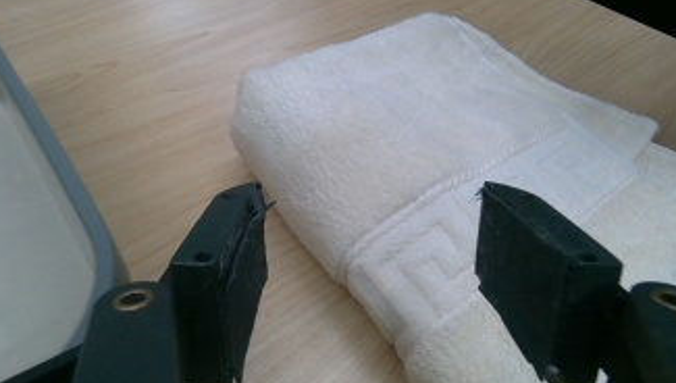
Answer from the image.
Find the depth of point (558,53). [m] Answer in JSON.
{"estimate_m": 0.353}

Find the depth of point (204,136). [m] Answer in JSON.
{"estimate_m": 0.267}

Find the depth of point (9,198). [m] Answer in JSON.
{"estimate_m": 0.222}

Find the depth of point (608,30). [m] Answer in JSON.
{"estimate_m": 0.381}

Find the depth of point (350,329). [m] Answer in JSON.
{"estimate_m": 0.194}

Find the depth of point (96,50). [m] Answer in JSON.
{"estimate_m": 0.317}

